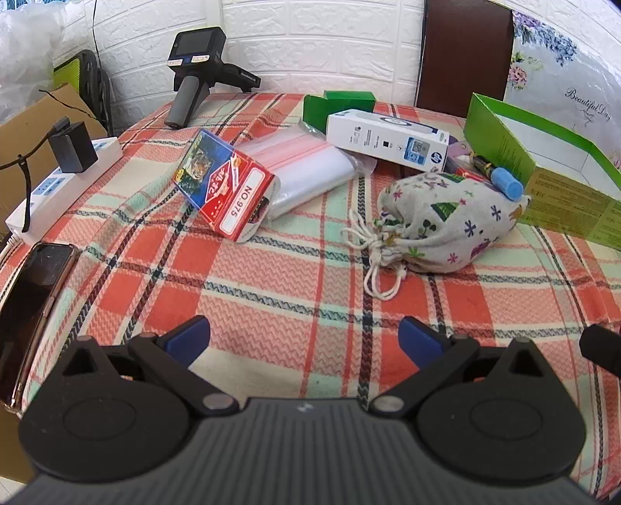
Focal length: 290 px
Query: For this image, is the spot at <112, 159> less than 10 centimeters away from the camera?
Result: no
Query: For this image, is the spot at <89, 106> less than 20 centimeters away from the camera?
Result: no
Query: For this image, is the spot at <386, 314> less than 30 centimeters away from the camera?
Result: yes
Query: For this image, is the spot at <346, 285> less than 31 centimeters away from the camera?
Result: yes
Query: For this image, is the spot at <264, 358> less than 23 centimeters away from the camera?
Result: yes
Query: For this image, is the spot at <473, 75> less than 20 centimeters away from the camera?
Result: no
